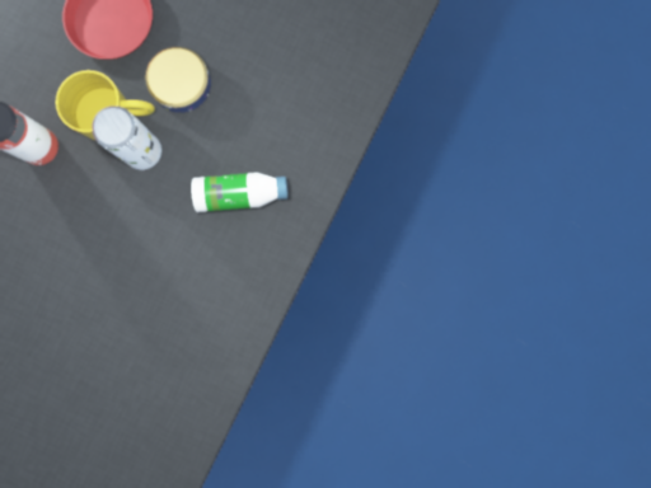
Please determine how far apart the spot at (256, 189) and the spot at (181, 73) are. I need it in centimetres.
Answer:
19 cm.
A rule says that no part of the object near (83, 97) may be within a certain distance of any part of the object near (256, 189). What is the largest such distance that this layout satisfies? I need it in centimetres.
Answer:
11 cm.
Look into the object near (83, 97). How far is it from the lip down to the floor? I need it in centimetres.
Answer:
6 cm.
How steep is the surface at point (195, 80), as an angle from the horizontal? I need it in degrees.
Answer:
0 deg.
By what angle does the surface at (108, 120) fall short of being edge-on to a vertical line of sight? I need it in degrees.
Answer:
90 deg.
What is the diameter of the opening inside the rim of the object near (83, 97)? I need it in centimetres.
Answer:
8 cm.
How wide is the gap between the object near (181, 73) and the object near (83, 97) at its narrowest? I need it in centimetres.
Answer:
1 cm.
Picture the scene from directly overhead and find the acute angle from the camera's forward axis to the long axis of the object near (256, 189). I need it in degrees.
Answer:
87 deg.
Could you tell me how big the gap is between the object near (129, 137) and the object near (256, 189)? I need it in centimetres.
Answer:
6 cm.
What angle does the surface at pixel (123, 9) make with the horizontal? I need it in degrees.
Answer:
0 deg.
